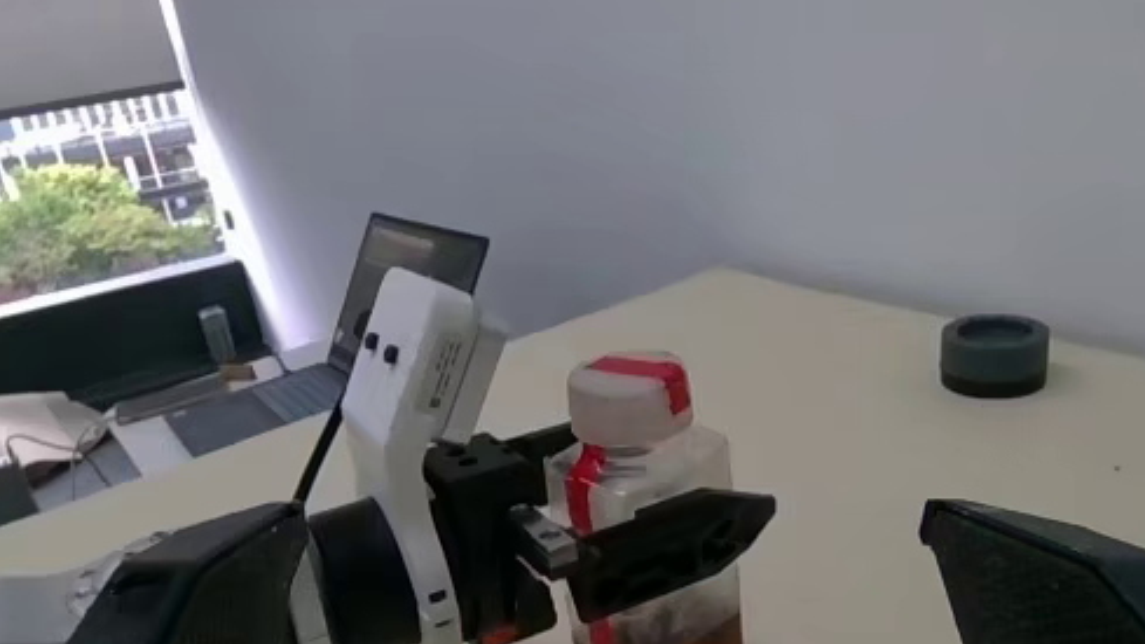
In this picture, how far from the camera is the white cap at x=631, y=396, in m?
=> 0.277 m
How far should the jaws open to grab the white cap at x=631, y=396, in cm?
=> 3.7 cm
